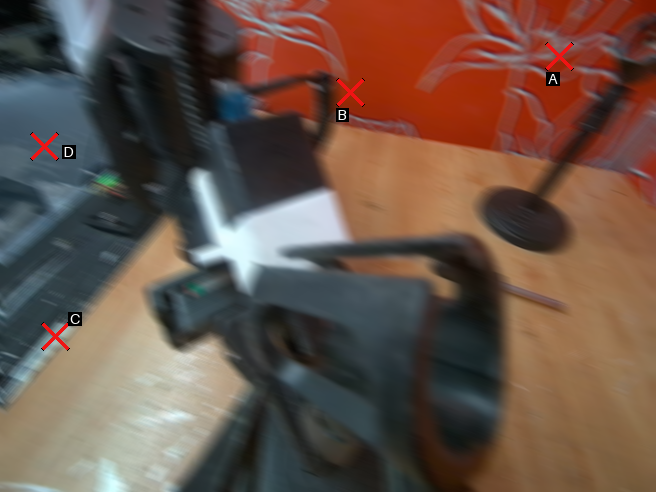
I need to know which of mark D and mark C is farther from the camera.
Mark D
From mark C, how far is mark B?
About 57.3 cm
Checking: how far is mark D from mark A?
About 86.5 cm
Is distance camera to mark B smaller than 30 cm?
No
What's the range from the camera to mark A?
About 47.1 cm
